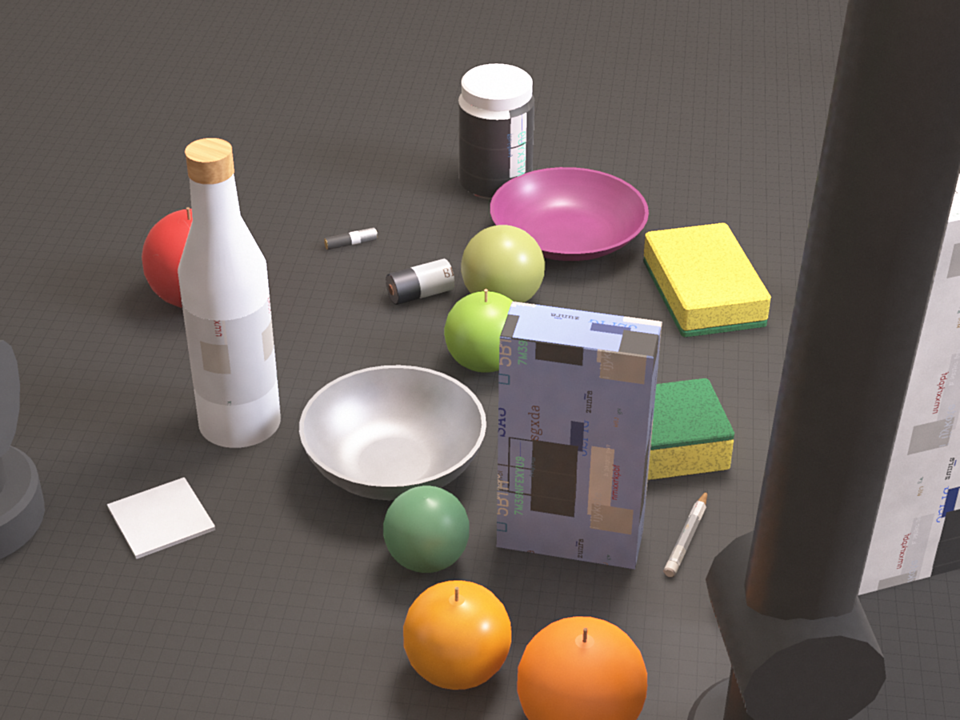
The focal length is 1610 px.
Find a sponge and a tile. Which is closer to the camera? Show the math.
Sponge: pixel (706, 280), depth ≈ 128.4 cm
Tile: pixel (161, 518), depth ≈ 110.7 cm
Depths: 110.7 < 128.4
Closer to the camera: tile
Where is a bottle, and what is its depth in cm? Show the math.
Pixel: (226, 308)
Endpoints: (182, 298), (267, 287)
Size in the image = √((267 - 182)² + (298 - 287)²) = 86 px
True size ≈ 5.8 cm
Distance from the camera = focal length · true size / size in the image = 1610 · 5.8 / 86 = 108.6 cm
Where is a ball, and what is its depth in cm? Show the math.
Pixel: (426, 529)
Endpoints: (383, 529), (469, 529)
Size in the image = 469 - 383 = 86 px
True size ≈ 5.6 cm
Distance from the camera = focal length · true size / size in the image = 1610 · 5.6 / 86 = 104.8 cm
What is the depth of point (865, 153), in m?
0.661
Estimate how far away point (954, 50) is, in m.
0.627
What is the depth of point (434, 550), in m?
1.038
